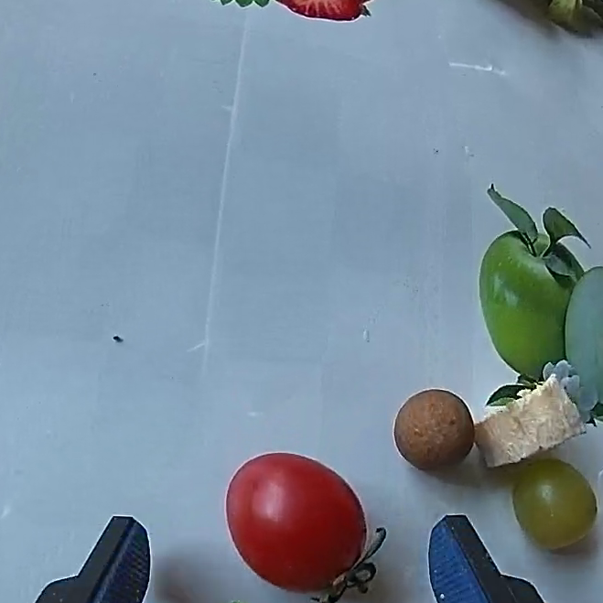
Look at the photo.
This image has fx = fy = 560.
Q1. If someone looks at a mirrored copy of this photo, which side, right or left, should they search for the pale cube @ 529,426?
A1. left

Q2. If I nudge the red tomato @ 296,522 away from the pale cube @ 529,426, which way does it travel in the photo, right or left?
A2. left

Q3. If this image were a map with north pointing up, which of the red tomato @ 296,522 or the pale cube @ 529,426 would lie further north?
A3. the pale cube

